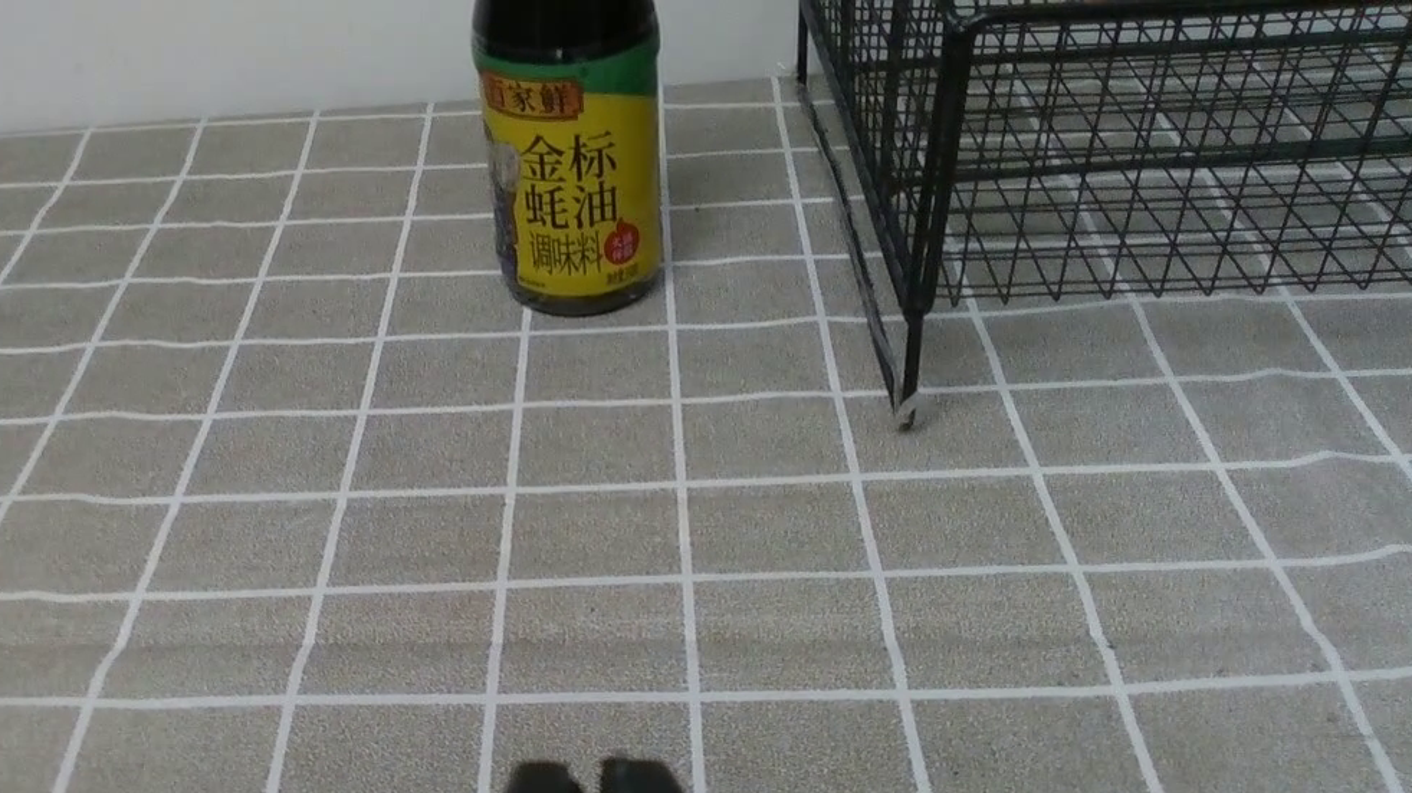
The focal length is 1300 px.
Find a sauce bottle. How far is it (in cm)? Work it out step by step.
Position in the image: (570, 188)
Edge pixels: (487, 158), (658, 155)
Apparent span = √((658 - 487)² + (158 - 155)²) = 171 px
True span ≈ 5.4 cm
Distance from the camera = focal length × true span / apparent span = 1300 × 5.4 / 171 = 41.1 cm
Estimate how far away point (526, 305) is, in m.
0.440
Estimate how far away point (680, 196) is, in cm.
49.1
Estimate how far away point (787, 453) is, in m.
0.377
